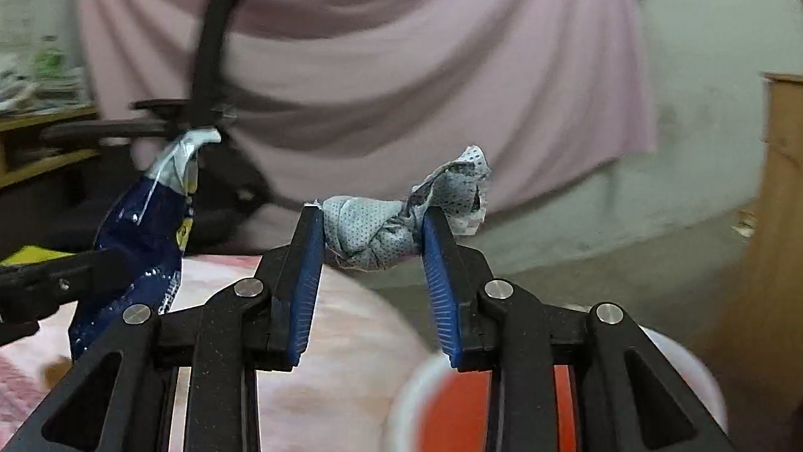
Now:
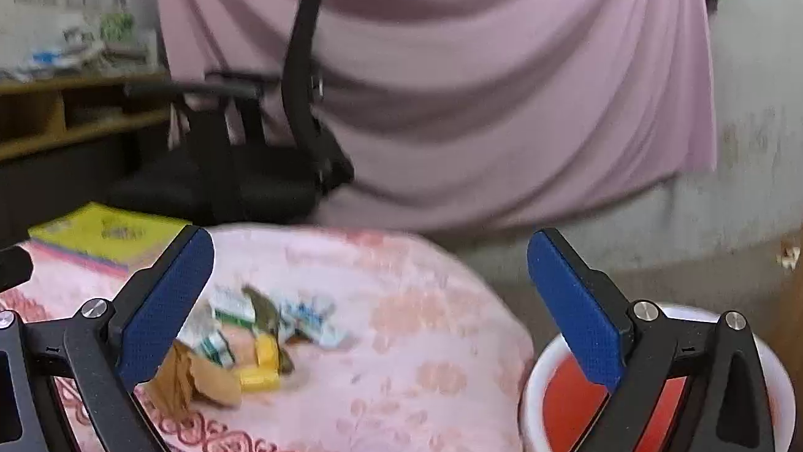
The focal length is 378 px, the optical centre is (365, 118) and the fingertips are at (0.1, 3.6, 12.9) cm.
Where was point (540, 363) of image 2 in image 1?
[414, 384]
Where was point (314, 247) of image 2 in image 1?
[207, 274]
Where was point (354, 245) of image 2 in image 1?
[242, 268]
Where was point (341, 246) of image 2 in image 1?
[227, 272]
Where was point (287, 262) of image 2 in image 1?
[185, 290]
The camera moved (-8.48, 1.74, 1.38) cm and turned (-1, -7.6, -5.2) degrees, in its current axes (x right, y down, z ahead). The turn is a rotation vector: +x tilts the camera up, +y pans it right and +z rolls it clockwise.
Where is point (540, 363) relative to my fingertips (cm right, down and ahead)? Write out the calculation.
Match in image 1: (414, 384)
Lens distortion: too large to triangulate
Depth by eye ≈ 23.9 cm
Right of the camera ≈ 14.5 cm
Down from the camera ≈ 20.3 cm
From the fingertips = (right, down, depth) − fingertips = (14.5, 20.3, 23.9) − (0.1, 3.6, 12.9) = (14.4, 16.7, 11.0) cm
Between the fingers? no
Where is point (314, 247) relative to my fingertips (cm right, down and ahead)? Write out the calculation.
Match in image 1: (207, 274)
Lens distortion: too large to triangulate
Depth by eye ≈ 37.2 cm
Right of the camera ≈ -5.2 cm
Down from the camera ≈ 13.3 cm
From the fingertips = (right, down, depth) − fingertips = (-5.2, 13.3, 37.2) − (0.1, 3.6, 12.9) = (-5.3, 9.7, 24.3) cm
Between the fingers? no
